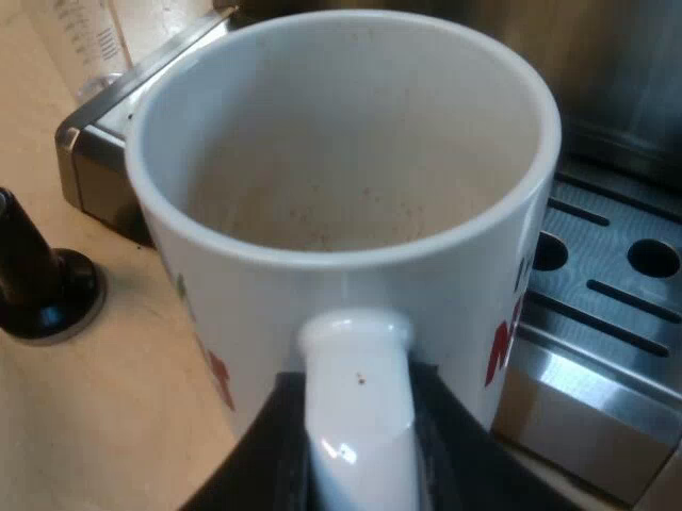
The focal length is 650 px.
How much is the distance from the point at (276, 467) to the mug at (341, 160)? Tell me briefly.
Around 11.0 cm, point to point.
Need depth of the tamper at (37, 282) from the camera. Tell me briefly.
29.0 cm or so.
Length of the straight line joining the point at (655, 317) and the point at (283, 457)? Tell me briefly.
About 18.9 cm, straight-line.
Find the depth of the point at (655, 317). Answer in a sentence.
The camera is 23.0 cm from the point at (655, 317).
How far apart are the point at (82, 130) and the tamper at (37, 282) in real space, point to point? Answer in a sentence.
The distance is about 7.5 cm.
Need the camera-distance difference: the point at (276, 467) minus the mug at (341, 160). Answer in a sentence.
I'd say -9.7 cm.
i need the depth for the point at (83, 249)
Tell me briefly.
About 34.0 cm from the camera.
